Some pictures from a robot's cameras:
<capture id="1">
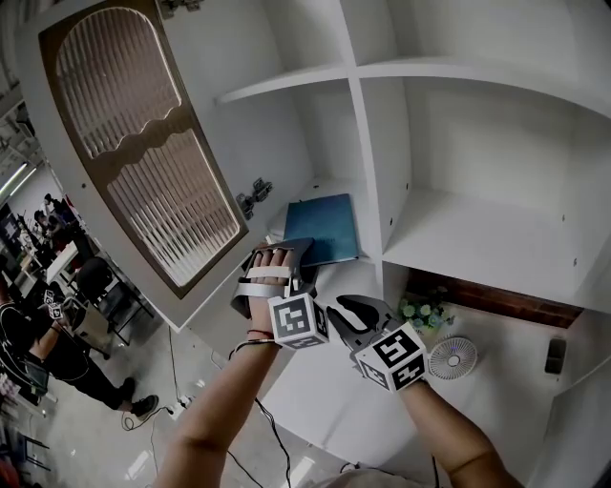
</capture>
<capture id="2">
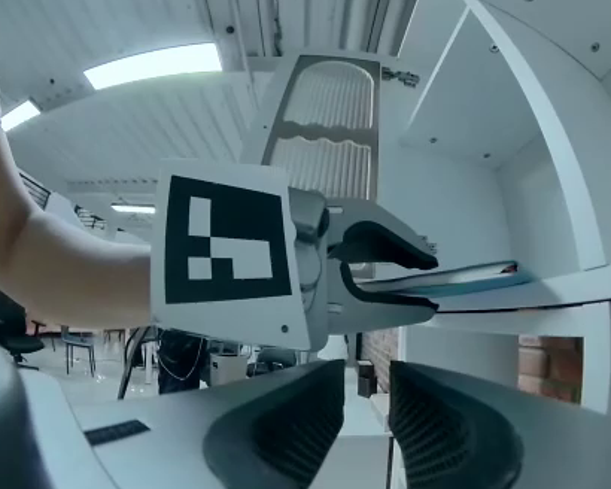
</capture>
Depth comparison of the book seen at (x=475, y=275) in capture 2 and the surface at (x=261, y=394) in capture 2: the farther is the book seen at (x=475, y=275) in capture 2.
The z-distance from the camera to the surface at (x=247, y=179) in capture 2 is 10.9 cm.
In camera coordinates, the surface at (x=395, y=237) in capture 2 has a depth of 17.1 cm.
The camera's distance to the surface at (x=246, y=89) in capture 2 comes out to 176.5 cm.
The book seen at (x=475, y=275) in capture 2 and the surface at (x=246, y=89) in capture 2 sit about 221.5 cm from each other.
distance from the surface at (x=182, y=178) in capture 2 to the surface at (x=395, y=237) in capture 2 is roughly 14.8 cm
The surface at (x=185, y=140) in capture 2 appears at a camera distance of 253.2 cm.
